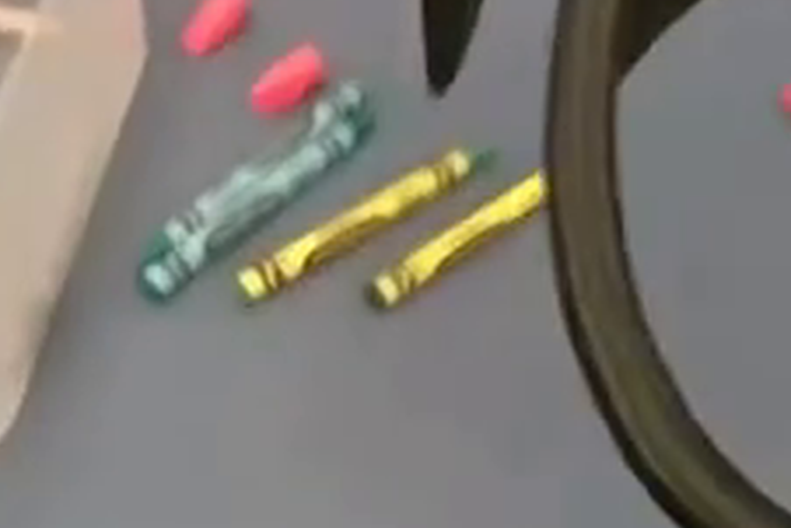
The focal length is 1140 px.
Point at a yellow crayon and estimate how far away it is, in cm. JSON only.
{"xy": [428, 180], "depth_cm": 33.2}
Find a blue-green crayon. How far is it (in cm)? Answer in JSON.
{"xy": [267, 183], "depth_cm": 33.1}
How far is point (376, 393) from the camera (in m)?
0.302
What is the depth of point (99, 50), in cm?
32.1
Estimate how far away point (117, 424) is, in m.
0.297
